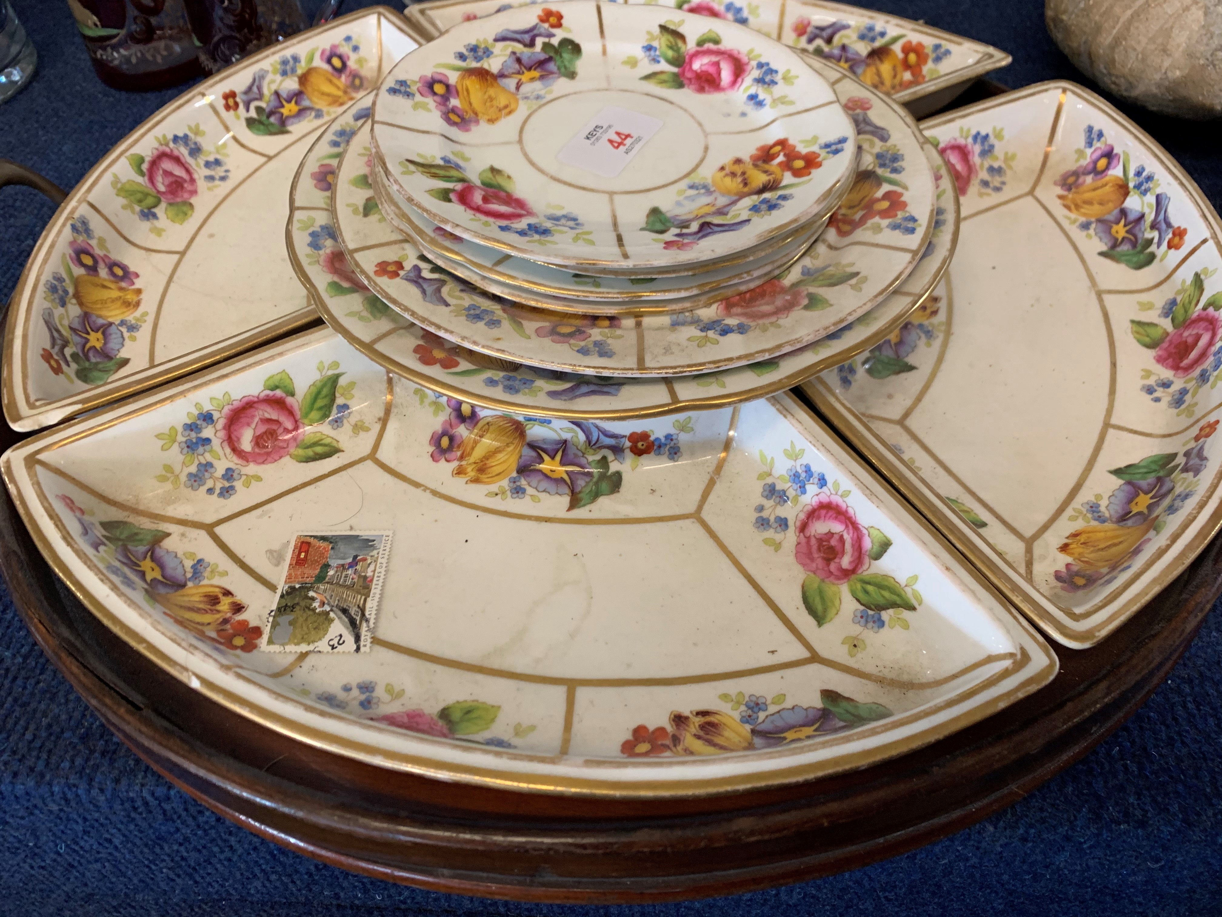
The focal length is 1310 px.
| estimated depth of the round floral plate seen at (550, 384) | 41.7 centimeters |
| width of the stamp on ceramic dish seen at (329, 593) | 3.3 centimeters |
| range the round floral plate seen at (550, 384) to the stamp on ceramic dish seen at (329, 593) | 9.5 centimeters |
